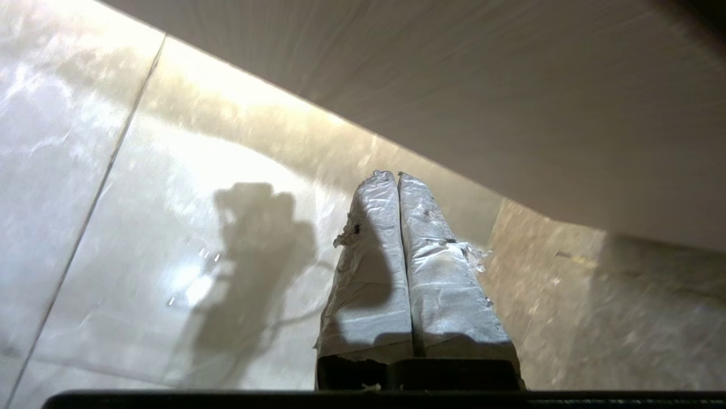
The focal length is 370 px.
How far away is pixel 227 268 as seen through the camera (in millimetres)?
499

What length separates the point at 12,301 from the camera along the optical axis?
0.43 m

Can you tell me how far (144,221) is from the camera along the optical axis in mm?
465

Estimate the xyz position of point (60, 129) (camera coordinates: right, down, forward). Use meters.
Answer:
(-0.364, -0.092, 0.430)

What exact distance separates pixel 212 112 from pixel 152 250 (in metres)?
0.20

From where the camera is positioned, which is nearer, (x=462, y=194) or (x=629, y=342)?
(x=629, y=342)

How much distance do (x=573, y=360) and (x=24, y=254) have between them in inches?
25.80

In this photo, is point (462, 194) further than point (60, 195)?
Yes

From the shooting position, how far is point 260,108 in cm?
49.7

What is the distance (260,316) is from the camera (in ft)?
1.70

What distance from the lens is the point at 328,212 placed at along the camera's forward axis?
21.12 inches

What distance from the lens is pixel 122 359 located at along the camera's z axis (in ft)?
1.54

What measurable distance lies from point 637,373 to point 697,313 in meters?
0.08

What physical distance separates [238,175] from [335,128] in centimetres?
15.1

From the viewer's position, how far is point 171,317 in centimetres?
48.3

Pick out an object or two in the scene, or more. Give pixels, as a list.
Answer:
- drawer (482,85)

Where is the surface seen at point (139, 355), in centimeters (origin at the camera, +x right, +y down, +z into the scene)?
(-29.7, 19.4, 47.4)
